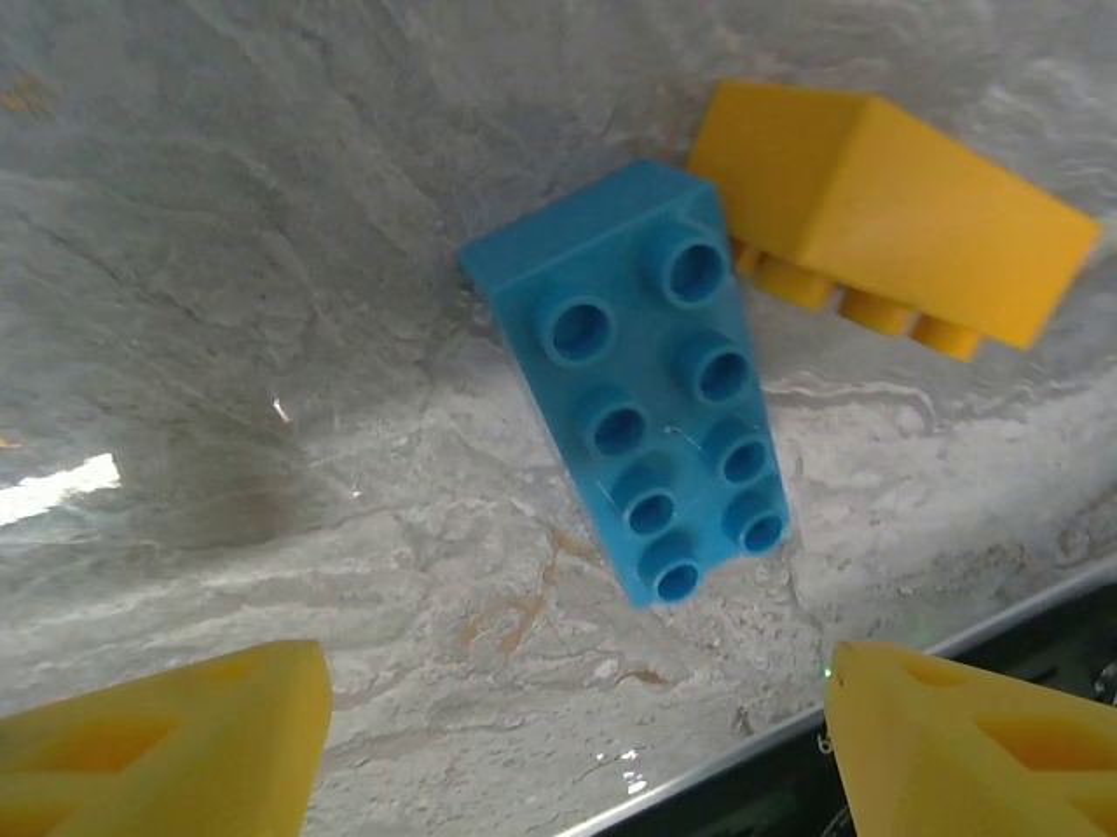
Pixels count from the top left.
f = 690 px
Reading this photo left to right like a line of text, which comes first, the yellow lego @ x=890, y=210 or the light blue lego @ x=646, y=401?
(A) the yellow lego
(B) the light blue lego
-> B
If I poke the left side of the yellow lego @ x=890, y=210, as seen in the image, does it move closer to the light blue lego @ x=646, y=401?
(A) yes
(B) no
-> B
